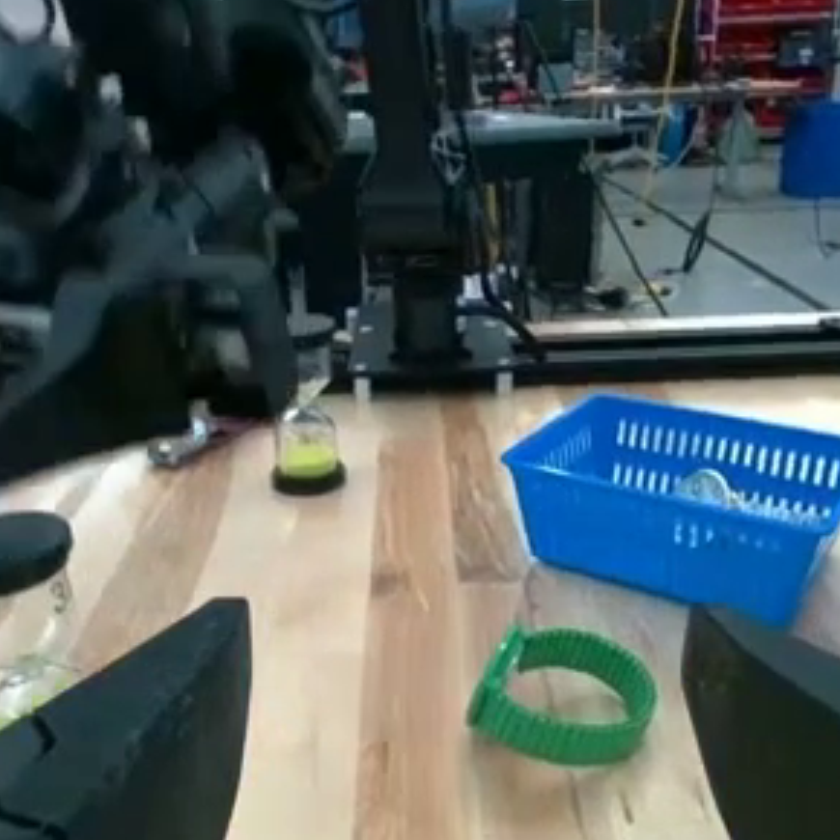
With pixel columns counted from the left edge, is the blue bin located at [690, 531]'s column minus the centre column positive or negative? Positive
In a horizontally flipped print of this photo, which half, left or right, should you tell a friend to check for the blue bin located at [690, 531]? Left
